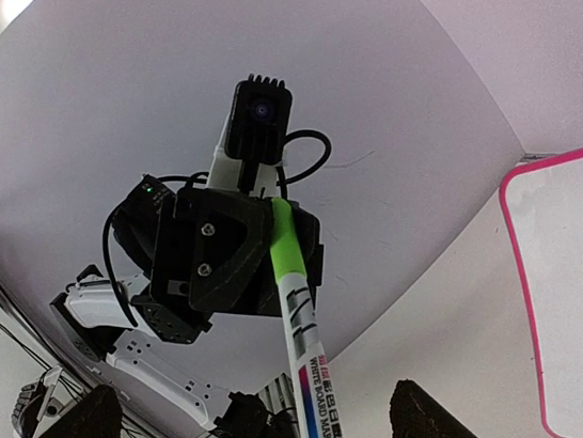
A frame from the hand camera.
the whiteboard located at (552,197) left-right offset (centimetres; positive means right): 20.4
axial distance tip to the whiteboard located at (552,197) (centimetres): 12.2
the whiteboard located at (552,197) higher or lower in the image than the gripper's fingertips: higher
